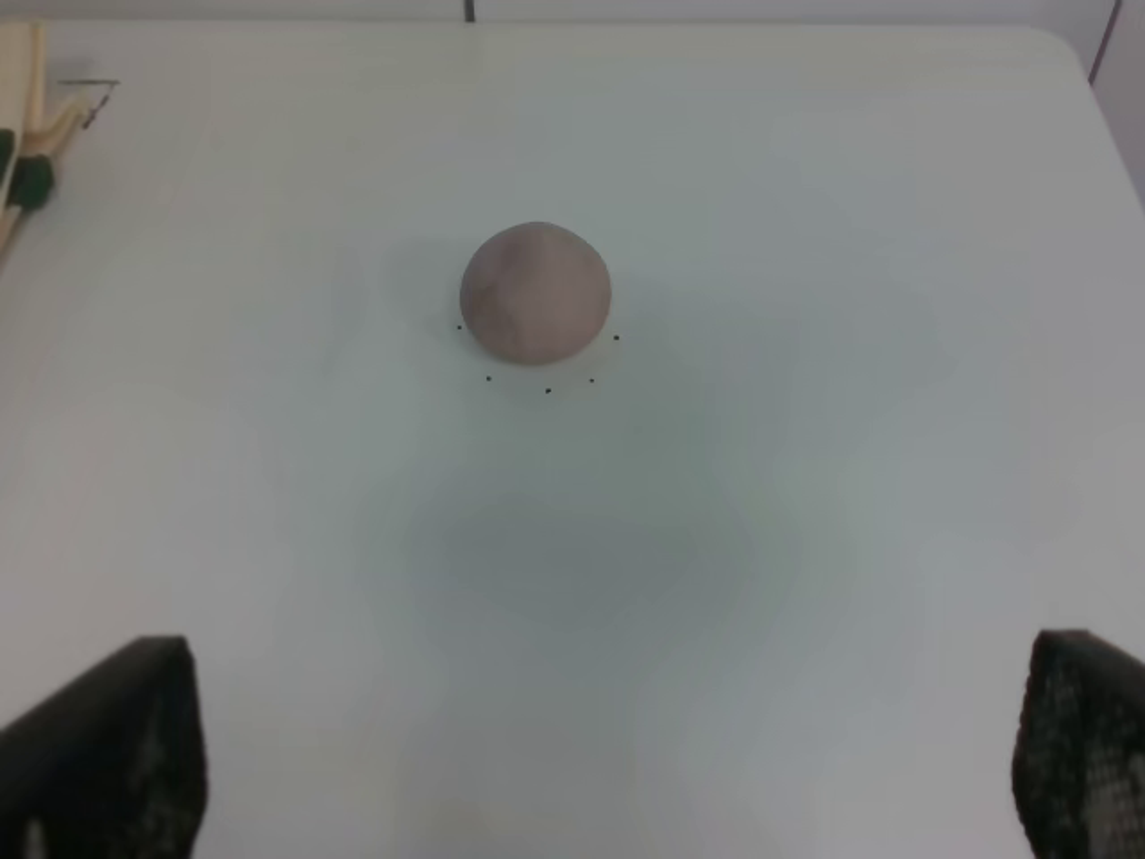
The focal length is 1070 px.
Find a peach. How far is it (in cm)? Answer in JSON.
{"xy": [537, 287], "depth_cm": 47.5}
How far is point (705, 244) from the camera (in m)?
0.559
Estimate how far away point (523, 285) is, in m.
0.475
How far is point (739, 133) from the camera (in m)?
0.622
